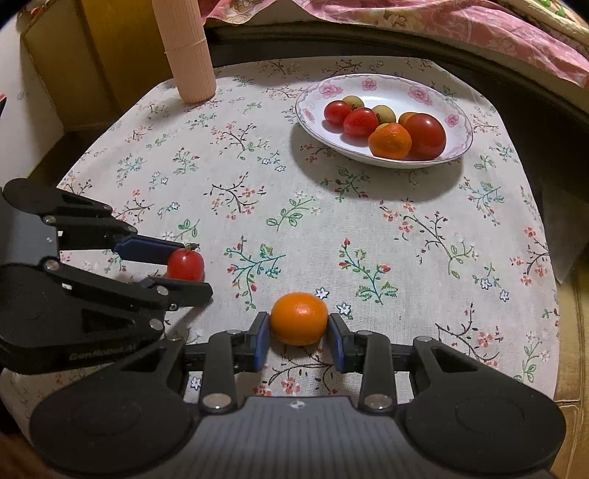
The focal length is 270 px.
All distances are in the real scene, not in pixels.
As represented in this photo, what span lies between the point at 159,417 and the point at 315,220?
7.44 inches

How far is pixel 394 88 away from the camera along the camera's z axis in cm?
28.6

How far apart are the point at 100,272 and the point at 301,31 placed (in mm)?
437

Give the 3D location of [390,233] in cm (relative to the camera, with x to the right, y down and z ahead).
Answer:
(7.3, -1.7, 20.4)

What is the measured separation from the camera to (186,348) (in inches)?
3.49

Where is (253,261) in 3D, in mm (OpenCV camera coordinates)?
(-32, 4, 205)

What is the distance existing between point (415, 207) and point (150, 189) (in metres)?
0.261

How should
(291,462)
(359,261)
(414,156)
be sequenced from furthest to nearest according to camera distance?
(414,156) > (359,261) > (291,462)

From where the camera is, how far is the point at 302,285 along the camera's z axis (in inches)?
7.50

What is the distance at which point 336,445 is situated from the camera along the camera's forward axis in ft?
0.144

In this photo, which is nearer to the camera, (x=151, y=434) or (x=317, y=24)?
(x=151, y=434)

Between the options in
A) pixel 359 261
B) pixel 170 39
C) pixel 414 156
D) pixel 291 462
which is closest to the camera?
pixel 291 462

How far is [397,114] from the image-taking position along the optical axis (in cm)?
27.8

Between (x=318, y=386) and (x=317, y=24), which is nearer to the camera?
(x=318, y=386)

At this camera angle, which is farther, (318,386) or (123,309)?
(318,386)

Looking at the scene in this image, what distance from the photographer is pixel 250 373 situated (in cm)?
16.2

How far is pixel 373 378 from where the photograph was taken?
0.068 metres

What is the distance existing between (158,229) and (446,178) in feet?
0.906

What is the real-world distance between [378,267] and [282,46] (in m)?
0.385

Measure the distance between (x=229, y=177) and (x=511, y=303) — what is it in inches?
10.67

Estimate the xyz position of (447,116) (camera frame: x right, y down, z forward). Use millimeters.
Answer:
(172, -157, 249)

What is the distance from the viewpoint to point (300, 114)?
24.5 centimetres

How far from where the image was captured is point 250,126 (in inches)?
11.57
